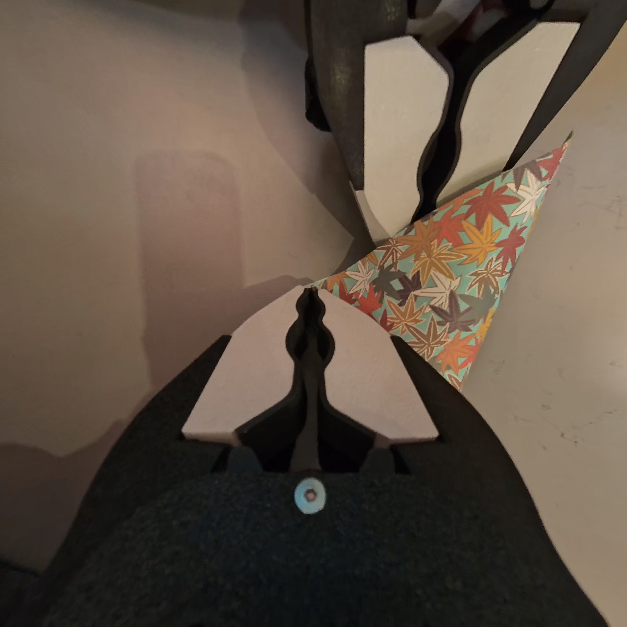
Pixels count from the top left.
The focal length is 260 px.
Tell me whether pixel x=405, y=5 is closer to the camera than pixel x=199, y=134. (Y/N) Answer: Y.
Can you tell how far pixel x=267, y=445 is from the camera? Answer: 6.8 centimetres.
Camera distance of pixel x=81, y=344? Answer: 13.3 centimetres.
Tell me how far it is between pixel x=533, y=356 and pixel x=188, y=128. Answer: 23.7 centimetres.
Please compare pixel x=533, y=356 and pixel x=101, y=226 and say which is nearer to the camera. Answer: Pixel x=101, y=226.
Camera distance of pixel x=188, y=128? Answer: 13.6 centimetres.
